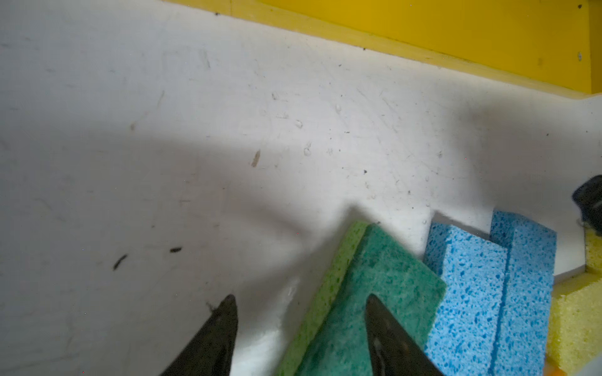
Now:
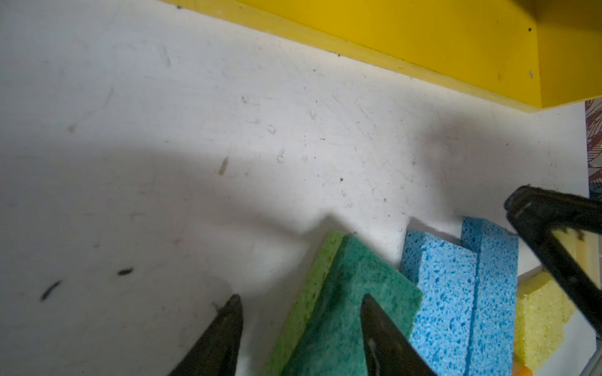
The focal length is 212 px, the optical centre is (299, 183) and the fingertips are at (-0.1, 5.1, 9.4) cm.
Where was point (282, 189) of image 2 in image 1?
[309, 180]
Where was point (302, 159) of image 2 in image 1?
[327, 152]
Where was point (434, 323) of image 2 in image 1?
[457, 316]
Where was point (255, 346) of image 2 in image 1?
[284, 322]
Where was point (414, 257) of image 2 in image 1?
[438, 249]
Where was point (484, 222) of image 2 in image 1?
[516, 217]
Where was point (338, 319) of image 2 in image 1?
[361, 303]
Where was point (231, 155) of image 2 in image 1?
[263, 149]
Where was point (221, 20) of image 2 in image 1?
[253, 23]
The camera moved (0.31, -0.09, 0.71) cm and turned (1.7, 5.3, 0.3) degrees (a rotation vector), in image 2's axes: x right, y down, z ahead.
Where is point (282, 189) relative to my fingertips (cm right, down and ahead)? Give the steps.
In image 1: (309, 180)
Lens distortion: small
Without the rotation = (309, 180) rotated by (-1.7, -5.3, -0.3) degrees = (289, 186)
Shift in x = 289 - 282 = 7 px, too small to triangulate
Depth: about 11.0 cm
Right of the camera = (x - centre x) * depth / focal length = (282 - 299) * 11.0 / 212 = -0.9 cm
Down from the camera = (y - centre y) * depth / focal length = (189 - 183) * 11.0 / 212 = 0.3 cm
From the fingertips = (right, down, depth) - fingertips = (-0.9, 0.3, 11.0) - (-0.1, 5.1, 9.4) = (-0.8, -4.8, 1.6) cm
Between the fingers? no
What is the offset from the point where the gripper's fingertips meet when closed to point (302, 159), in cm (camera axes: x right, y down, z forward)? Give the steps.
In image 1: (327, 152)
Lens distortion: small
Without the rotation = (327, 152) rotated by (-1.7, -5.3, -0.3) degrees = (307, 159)
Shift in x = 307 - 302 = 5 px, too small to triangulate
Depth: about 11.5 cm
Right of the camera = (x - centre x) * depth / focal length = (302 - 299) * 11.5 / 212 = 0.2 cm
Down from the camera = (y - centre y) * depth / focal length = (159 - 183) * 11.5 / 212 = -1.3 cm
From the fingertips = (right, down, depth) - fingertips = (0.2, -1.3, 11.5) - (-0.1, 5.1, 9.4) = (0.3, -6.4, 2.1) cm
Between the fingers? no
